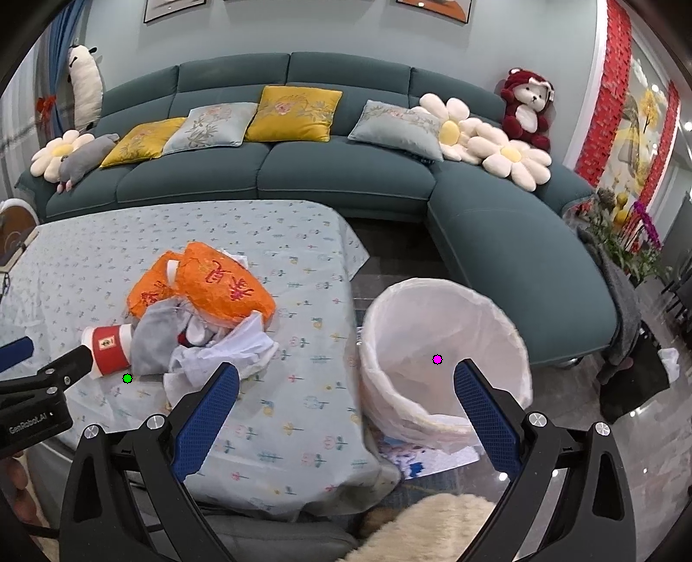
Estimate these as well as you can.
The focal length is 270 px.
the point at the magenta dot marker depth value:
0.490 m
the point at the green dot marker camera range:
0.247 m
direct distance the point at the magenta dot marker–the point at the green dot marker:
0.520 m
